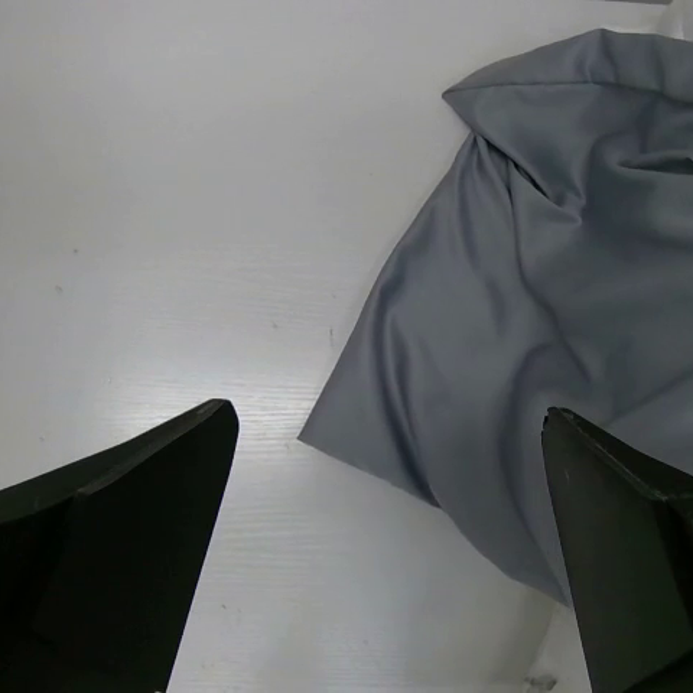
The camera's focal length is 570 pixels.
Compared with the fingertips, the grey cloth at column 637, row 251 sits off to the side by sixteen centimetres right.
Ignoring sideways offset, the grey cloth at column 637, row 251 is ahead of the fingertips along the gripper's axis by twenty-one centimetres.
